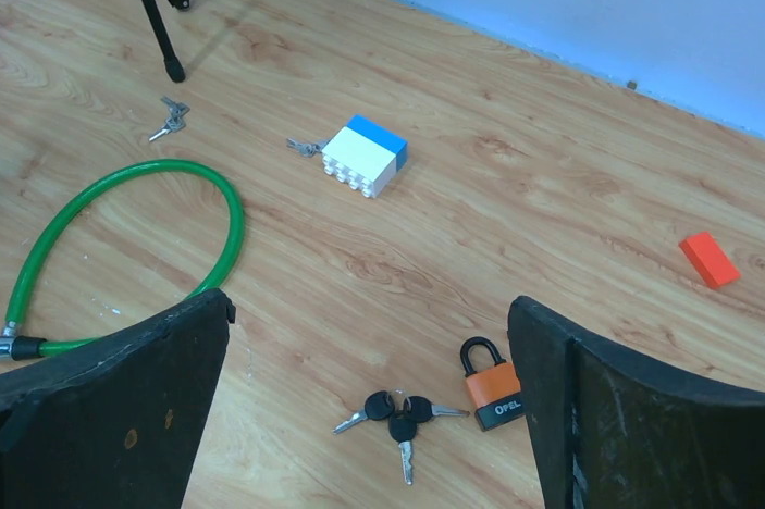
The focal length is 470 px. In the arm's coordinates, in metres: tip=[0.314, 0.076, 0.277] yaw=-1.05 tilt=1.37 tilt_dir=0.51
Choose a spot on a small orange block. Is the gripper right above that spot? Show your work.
Small orange block: at (708, 258)
Going straight down, the gripper lands at: (376, 417)
Error right in the picture ≈ 0.305 m
Error up in the picture ≈ 0.135 m
Picture right, in the arm's axes = (cos(yaw), sin(yaw)) = (cos(-1.05), sin(-1.05)) = (0.498, -0.867)
Picture up, in the arm's axes = (-sin(yaw), cos(yaw)) = (0.867, 0.498)
Move = error right × picture right + error up × picture up = 0.305 × (0.498, -0.867) + 0.135 × (0.867, 0.498) = (0.269, -0.197) m
Goal = tip + move = (0.314, 0.076) + (0.269, -0.197) = (0.583, -0.121) m
Distance to move = √(0.269² + (-0.197)²) = 0.333 m
Lined up (within 0.02 m)? 0.333 ≥ 0.02, so no
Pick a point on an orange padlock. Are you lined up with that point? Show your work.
Orange padlock: at (492, 395)
Going straight down, the gripper lands at: (376, 417)
Error right in the picture ≈ 0.091 m
Error up in the picture ≈ 0.014 m
Picture right, in the arm's axes = (cos(yaw), sin(yaw)) = (cos(-1.05), sin(-1.05)) = (0.498, -0.867)
Picture up, in the arm's axes = (-sin(yaw), cos(yaw)) = (0.867, 0.498)
Move = error right × picture right + error up × picture up = 0.091 × (0.498, -0.867) + 0.014 × (0.867, 0.498) = (0.057, -0.072) m
Goal = tip + move = (0.314, 0.076) + (0.057, -0.072) = (0.371, 0.004) m
Distance to move = √(0.057² + (-0.072)²) = 0.092 m
Lined up (within 0.02 m)? 0.092 ≥ 0.02, so no
